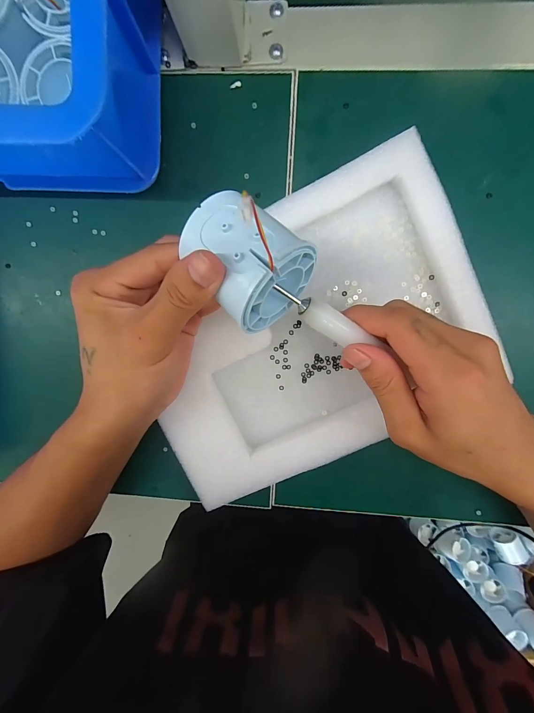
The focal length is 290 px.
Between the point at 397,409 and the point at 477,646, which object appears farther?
the point at 477,646

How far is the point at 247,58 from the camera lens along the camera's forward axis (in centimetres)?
21.6

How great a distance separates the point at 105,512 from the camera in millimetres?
1052

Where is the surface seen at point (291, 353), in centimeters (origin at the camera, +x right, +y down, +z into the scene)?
(1.9, -0.2, 23.4)

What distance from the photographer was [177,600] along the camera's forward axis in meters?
0.215

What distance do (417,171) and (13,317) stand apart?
358mm

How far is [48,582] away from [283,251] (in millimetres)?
264

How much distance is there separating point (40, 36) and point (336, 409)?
12.06 inches

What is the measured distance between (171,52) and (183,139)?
5.9 cm

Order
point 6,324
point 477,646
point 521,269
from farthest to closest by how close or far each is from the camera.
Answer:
point 6,324 > point 521,269 > point 477,646

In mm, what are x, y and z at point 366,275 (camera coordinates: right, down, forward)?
(75, -61, 222)

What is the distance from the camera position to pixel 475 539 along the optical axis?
68.5cm

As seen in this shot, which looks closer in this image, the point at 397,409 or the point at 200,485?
the point at 397,409

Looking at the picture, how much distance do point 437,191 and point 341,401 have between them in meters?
0.160

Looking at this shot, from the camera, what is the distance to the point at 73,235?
246mm

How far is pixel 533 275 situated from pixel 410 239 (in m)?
0.105

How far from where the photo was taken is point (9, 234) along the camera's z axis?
0.246 m

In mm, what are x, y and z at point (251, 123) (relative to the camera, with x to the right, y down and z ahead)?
(-12, -177, 225)

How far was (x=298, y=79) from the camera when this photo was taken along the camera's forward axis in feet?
0.718

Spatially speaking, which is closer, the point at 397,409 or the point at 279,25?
the point at 397,409

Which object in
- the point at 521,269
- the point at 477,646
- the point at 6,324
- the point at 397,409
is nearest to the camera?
the point at 397,409

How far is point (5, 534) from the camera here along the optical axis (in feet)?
0.699

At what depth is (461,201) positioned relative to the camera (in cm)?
22.8
